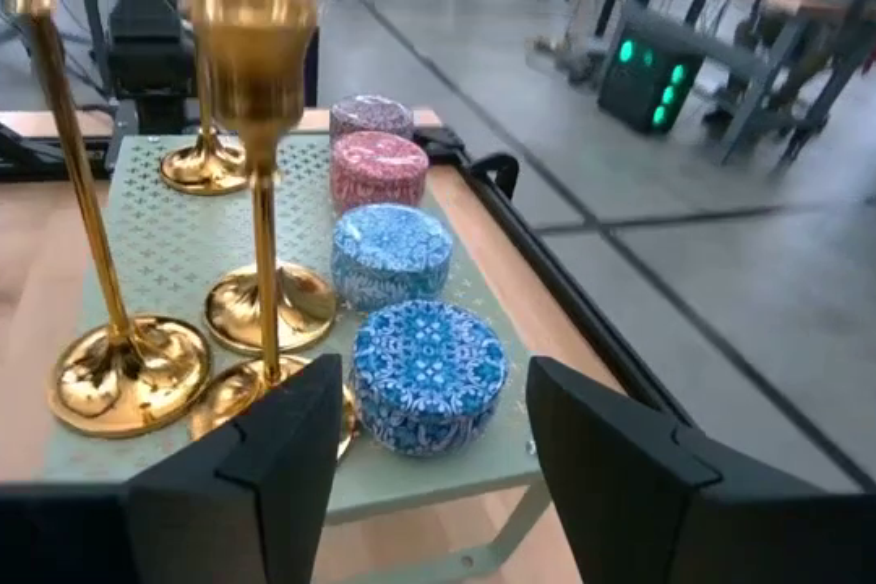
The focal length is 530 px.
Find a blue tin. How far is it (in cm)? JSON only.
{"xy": [429, 367], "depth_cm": 20.2}
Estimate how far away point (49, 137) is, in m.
0.609
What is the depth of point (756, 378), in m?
1.690
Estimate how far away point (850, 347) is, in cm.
185.1
